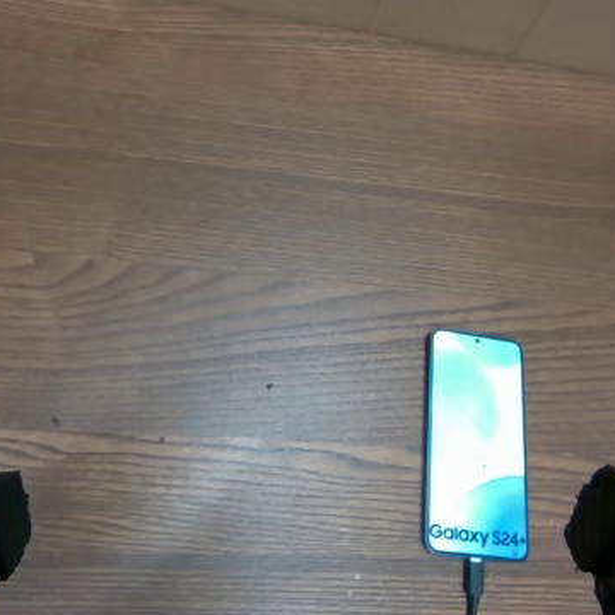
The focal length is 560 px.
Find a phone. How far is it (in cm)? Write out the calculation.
Position in the image: (477, 480)
Opposite edges: (476, 555), (480, 335)
Apparent span = √((480 − 476)² + (555 − 335)²) = 220 px
Physical span ≈ 15.6 cm
Distance = focal length × physical span ÷ apparent span = 560 × 15.6 ÷ 220 = 39.7 cm
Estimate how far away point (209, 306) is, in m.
0.40
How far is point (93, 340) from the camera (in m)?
0.38
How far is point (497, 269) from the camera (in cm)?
45.6
